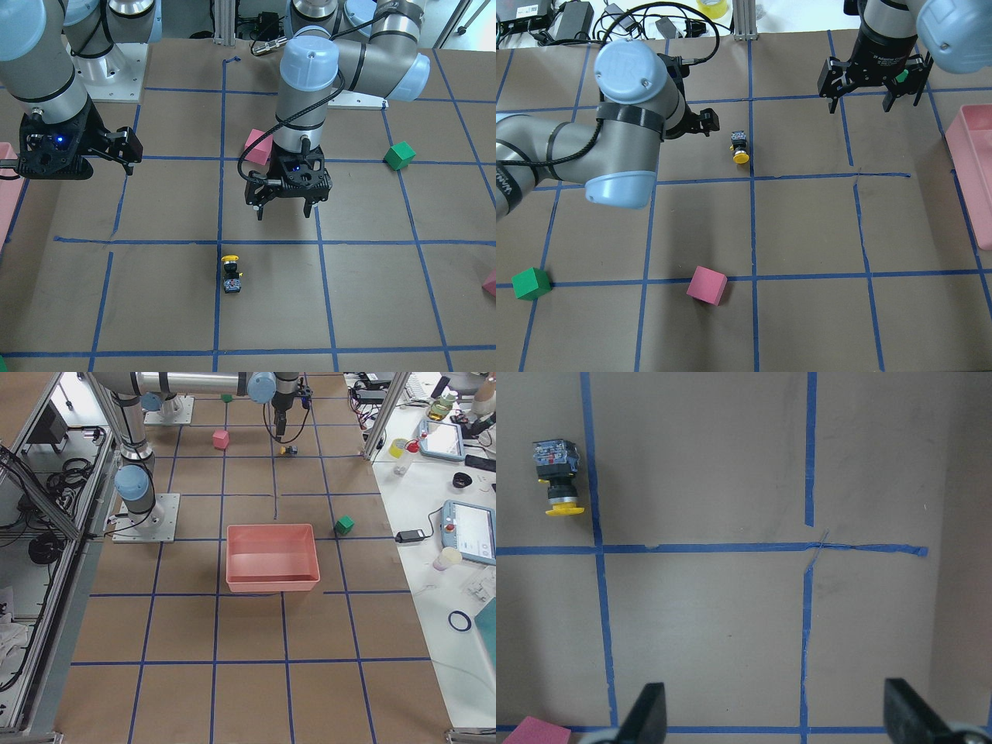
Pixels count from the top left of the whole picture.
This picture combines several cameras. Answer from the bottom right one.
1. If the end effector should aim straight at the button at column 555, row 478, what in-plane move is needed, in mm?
211 millimeters left and 120 millimeters up, roughly.
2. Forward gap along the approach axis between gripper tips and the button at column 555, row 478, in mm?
224 millimeters in the pointing direction.
